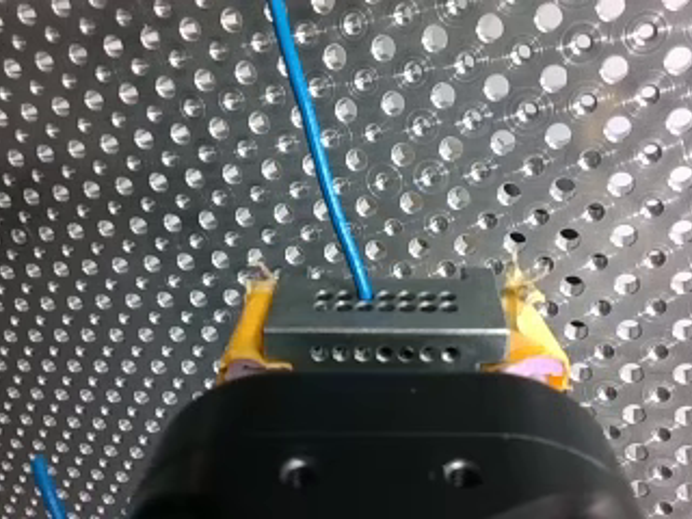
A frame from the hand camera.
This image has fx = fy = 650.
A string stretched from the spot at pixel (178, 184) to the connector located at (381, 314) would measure 21 centimetres.
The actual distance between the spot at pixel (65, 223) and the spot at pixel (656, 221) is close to 27 centimetres.
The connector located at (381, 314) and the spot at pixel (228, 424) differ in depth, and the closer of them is the spot at pixel (228, 424).
